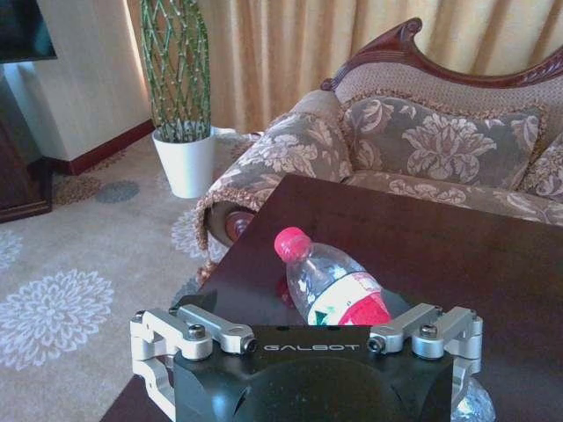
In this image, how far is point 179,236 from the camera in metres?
1.648

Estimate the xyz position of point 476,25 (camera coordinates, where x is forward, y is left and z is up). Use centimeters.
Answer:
(166.7, -93.9, 92.0)

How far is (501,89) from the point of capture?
1.306m

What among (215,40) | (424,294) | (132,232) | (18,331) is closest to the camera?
(424,294)

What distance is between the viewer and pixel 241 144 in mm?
2441

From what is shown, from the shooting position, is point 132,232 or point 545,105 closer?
point 545,105

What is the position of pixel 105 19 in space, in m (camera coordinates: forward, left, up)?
(2.063, 1.064, 1.175)

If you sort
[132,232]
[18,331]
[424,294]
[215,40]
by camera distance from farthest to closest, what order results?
1. [215,40]
2. [132,232]
3. [18,331]
4. [424,294]

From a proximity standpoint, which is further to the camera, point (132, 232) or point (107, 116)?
point (107, 116)

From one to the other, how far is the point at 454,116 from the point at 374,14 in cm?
90.0

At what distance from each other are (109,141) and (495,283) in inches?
95.53

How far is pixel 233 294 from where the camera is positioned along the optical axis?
1.088ft

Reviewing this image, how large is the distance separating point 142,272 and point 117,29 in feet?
5.380

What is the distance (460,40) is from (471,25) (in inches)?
3.04

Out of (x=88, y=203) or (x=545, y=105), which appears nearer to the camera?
(x=545, y=105)

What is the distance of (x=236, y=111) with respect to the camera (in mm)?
2338

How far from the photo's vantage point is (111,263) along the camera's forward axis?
4.860 ft

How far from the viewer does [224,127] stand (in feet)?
8.148

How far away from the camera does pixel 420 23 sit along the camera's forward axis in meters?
1.336

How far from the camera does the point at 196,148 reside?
1.764 meters

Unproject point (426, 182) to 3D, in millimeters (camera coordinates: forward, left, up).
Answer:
(1245, -517, 119)

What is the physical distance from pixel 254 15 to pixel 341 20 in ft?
1.666

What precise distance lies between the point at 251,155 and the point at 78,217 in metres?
1.197
